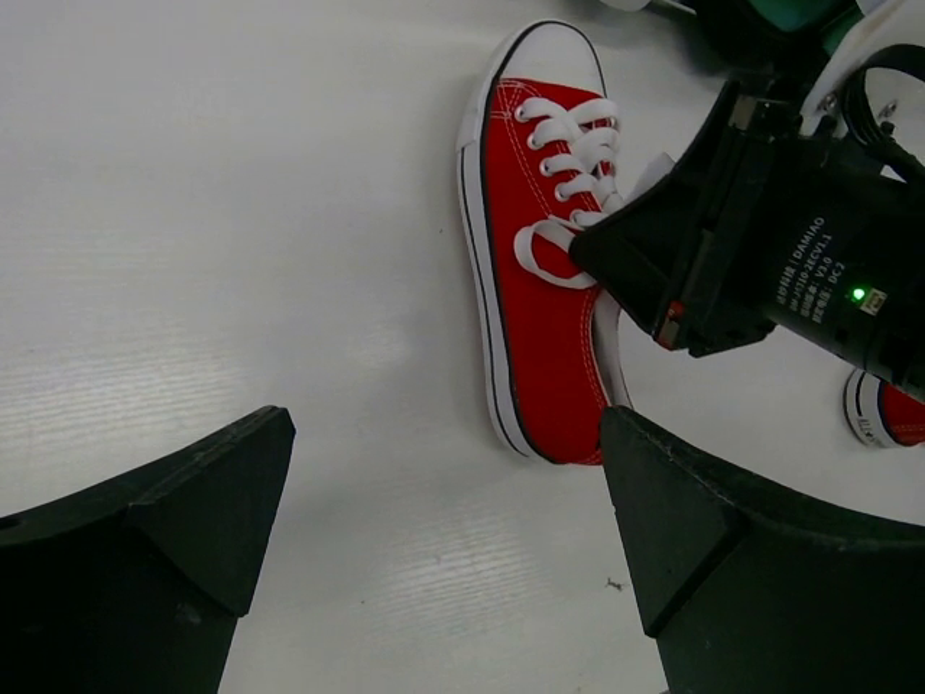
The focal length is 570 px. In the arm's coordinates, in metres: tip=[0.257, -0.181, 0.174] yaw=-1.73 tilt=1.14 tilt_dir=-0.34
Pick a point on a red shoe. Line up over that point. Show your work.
Red shoe: pixel (538, 136)
Going straight down, the gripper lands at: (342, 449)
Gap right in the image ≈ 0.080 m
Gap up in the image ≈ 0.156 m
Image right, in the arm's axes = (cos(yaw), sin(yaw)) = (cos(-1.73), sin(-1.73)) = (-0.159, -0.987)
Image up, in the arm's axes = (-sin(yaw), cos(yaw)) = (0.987, -0.159)
Move = gap right * image right + gap up * image up = 0.080 * (-0.159, -0.987) + 0.156 * (0.987, -0.159) = (0.141, -0.104) m
Goal = tip + move = (0.257, -0.181) + (0.141, -0.104) = (0.398, -0.285) m
Distance to move = sqrt(0.141^2 + (-0.104)^2) = 0.175 m
Lined up already (within 0.02 m)? 0.175 >= 0.02, so no
